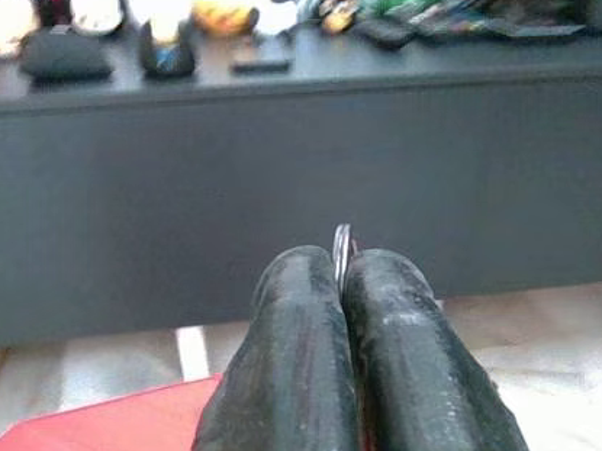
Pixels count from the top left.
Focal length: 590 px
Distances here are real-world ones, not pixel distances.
Operator: what is distance between pixel (438, 9) and pixel (41, 181)
Robot: ~66.6 centimeters
Operator: How much more remote from the camera is pixel (41, 181) than pixel (105, 435)?
Robot: ~32.4 centimeters
Operator: How far from the camera would you say pixel (392, 264) is?
Robot: ~8.6 centimeters
Operator: Camera-to-pixel (245, 29) range?
Robot: ~93.7 centimeters
Operator: Straight-line distance, pixel (67, 390) to pixel (389, 3)?
Robot: ~88.5 centimeters
Operator: Give the depth of pixel (438, 9) relative to the camera.
Robot: ~96.0 centimeters
Operator: At what distance from the camera does pixel (389, 3) appear?
Robot: ~100.9 centimeters
Operator: dist pixel (105, 435) to pixel (392, 264)?
Robot: ~34.3 centimeters
